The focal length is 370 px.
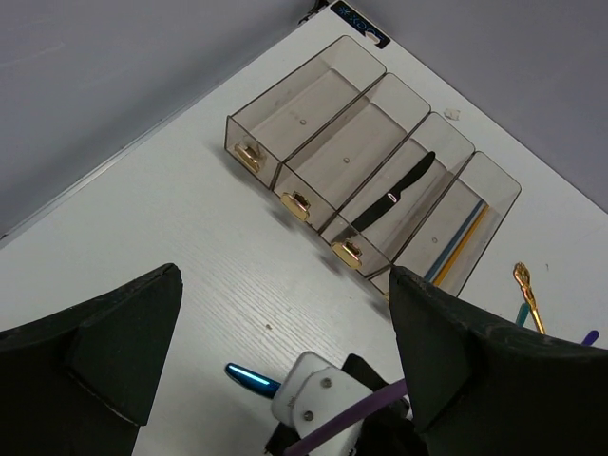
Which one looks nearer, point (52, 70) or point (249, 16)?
point (52, 70)

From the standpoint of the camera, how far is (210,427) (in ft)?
1.154

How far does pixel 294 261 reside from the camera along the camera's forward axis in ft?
1.423

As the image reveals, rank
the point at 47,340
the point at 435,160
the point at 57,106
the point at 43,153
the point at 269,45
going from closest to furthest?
the point at 47,340
the point at 57,106
the point at 43,153
the point at 435,160
the point at 269,45

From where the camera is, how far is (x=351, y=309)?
43.0 centimetres

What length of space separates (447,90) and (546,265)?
12.18 inches

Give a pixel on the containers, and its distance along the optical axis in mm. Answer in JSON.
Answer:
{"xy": [380, 181], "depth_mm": 505}

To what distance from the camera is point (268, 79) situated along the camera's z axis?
522 millimetres

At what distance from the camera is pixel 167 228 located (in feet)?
1.346

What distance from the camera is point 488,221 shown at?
522 mm

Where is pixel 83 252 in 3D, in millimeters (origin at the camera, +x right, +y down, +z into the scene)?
(-220, 21, 380)

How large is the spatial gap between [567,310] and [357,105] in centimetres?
40.7

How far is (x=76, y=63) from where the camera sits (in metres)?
0.335

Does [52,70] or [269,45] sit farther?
[269,45]

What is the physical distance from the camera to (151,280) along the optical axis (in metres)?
0.123

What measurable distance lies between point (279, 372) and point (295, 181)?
0.201 meters

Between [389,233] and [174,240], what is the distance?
262mm

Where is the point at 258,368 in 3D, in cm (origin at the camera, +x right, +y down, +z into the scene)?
(-3.9, 14.0, 38.2)
